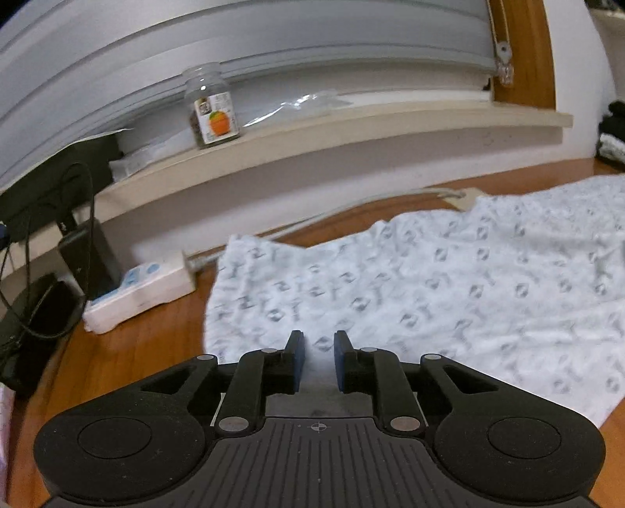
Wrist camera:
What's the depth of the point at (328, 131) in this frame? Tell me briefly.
Estimated at 26.3 centimeters.
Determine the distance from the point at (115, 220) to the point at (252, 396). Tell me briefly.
Roughly 29.7 centimeters.
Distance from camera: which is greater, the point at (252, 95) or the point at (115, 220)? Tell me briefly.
The point at (252, 95), I'd say.
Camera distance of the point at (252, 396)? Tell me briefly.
About 7.1 centimeters from the camera.
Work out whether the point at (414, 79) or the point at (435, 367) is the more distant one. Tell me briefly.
Looks like the point at (414, 79).
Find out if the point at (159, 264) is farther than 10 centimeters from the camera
yes
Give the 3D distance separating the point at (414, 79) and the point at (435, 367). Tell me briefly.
Just about 46.5 centimeters.
